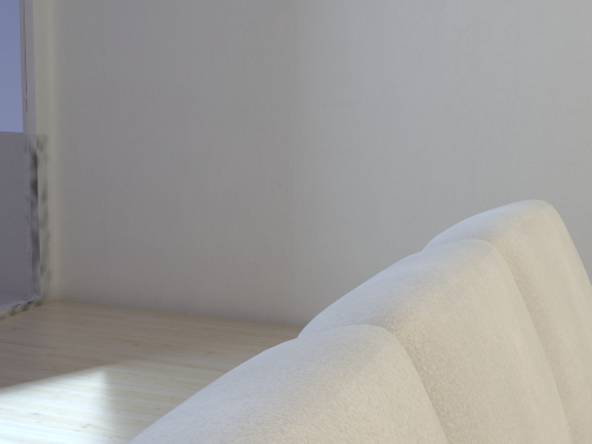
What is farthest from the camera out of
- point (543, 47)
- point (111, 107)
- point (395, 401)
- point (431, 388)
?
point (111, 107)

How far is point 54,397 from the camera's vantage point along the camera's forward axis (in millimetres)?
3438

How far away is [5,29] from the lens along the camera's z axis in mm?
4419

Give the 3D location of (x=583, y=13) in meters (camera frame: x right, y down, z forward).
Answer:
(1.06, -0.77, 3.88)

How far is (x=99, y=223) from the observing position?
4725mm

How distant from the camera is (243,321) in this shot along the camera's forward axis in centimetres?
452

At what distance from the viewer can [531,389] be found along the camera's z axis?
1.33 meters

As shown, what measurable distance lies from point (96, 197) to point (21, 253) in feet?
1.36

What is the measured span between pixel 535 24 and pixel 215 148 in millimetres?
1414

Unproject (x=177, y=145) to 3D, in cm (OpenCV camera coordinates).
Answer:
(-51, -33, 453)

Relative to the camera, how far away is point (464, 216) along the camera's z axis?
13.6 feet

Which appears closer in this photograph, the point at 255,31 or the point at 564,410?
the point at 564,410

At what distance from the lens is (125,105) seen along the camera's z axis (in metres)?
4.60

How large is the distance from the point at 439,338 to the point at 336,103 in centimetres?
319

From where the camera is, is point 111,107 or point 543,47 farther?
point 111,107

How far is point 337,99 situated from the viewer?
4253 mm

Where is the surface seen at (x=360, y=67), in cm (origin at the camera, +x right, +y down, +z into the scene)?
(26, -62, 420)

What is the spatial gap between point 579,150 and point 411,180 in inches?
26.0

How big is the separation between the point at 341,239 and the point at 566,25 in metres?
1.22

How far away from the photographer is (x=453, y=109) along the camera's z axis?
4095mm

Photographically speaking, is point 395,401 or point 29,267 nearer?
point 395,401

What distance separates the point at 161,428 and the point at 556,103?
3401mm

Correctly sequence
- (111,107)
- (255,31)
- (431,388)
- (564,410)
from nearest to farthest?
(431,388) < (564,410) < (255,31) < (111,107)
